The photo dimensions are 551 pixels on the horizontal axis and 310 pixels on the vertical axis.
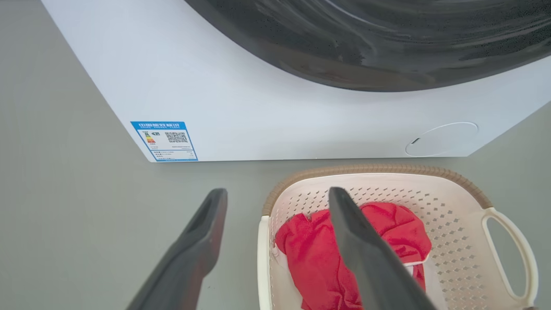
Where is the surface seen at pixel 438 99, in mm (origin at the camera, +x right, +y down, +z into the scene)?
(205, -70, 317)

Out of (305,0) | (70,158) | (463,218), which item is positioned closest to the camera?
(305,0)

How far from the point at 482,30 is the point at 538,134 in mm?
516

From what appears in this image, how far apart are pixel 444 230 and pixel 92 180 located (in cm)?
56.9

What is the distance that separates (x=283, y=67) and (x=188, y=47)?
86 mm

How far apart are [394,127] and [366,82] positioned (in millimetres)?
153

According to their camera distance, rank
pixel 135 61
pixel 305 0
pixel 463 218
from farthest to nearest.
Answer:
1. pixel 463 218
2. pixel 135 61
3. pixel 305 0

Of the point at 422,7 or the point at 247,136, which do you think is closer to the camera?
the point at 422,7

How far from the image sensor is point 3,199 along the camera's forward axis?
1.345ft

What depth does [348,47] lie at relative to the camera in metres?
0.219

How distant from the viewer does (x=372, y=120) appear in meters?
0.355

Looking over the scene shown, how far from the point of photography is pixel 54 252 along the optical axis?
38.1 centimetres

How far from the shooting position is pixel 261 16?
192mm

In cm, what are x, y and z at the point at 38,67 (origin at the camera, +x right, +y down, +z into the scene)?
(-49.1, -18.1, 52.5)

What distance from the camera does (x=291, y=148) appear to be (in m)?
0.410

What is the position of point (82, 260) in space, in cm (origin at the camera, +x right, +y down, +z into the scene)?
(-28.8, 15.7, 37.9)

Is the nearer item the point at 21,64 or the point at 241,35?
the point at 241,35

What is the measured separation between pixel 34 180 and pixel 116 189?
0.467ft

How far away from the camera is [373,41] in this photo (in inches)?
8.55

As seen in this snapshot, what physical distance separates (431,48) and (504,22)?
0.191 ft

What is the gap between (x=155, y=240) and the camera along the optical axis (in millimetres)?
396

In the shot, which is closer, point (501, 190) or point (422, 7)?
point (422, 7)

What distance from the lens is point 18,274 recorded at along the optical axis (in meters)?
0.365
